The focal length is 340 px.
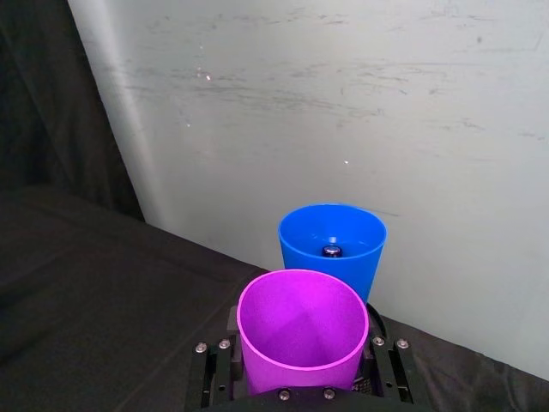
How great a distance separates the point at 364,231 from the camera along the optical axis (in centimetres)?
21.8

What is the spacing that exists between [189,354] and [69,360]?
0.119 metres

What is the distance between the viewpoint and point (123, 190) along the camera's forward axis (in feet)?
2.973

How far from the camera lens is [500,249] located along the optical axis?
0.547 meters

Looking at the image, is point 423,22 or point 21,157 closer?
point 423,22

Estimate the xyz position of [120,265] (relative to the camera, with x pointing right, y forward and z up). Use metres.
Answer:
(-0.208, 0.458, -0.080)

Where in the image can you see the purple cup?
(302, 336)

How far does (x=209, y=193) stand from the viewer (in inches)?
34.70

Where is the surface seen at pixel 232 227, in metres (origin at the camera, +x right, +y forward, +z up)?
(-0.108, 0.896, -0.056)

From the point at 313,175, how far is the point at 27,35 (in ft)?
2.112

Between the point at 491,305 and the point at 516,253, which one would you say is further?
the point at 491,305

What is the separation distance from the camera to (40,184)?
708 mm

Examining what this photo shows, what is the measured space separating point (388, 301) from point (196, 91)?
2.044ft

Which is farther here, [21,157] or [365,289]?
[21,157]

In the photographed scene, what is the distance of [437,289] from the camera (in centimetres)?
64.9

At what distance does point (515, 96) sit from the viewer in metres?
0.448

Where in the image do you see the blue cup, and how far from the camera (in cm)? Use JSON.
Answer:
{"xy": [332, 249], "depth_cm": 22.3}

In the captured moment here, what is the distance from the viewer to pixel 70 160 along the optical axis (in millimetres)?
814

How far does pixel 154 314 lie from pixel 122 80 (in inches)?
27.79
